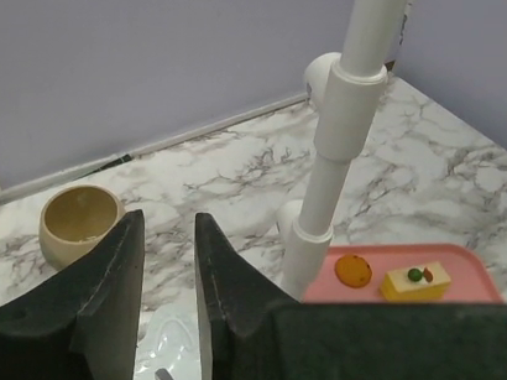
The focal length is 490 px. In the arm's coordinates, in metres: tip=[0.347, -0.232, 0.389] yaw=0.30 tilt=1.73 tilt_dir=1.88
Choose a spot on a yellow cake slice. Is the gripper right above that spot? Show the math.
Yellow cake slice: at (400, 289)
Where the gripper would land: below the picture
Gap right in the picture ≈ 0.228 m
Gap up in the picture ≈ 0.199 m
Picture right, in the arm's axes = (cos(yaw), sin(yaw)) = (cos(0.30), sin(0.30)) = (0.955, 0.296)
Picture up, in the arm's axes = (-sin(yaw), cos(yaw)) = (-0.296, 0.955)
Move = gap right · picture right + gap up · picture up = 0.228 · (0.955, 0.296) + 0.199 · (-0.296, 0.955) = (0.159, 0.258) m
Goal = tip + move = (0.347, -0.232) + (0.159, 0.258) = (0.506, 0.026) m
Distance to move = √(0.159² + 0.258²) = 0.303 m
Lined up (within 0.02 m)? 0.303 ≥ 0.02, so no
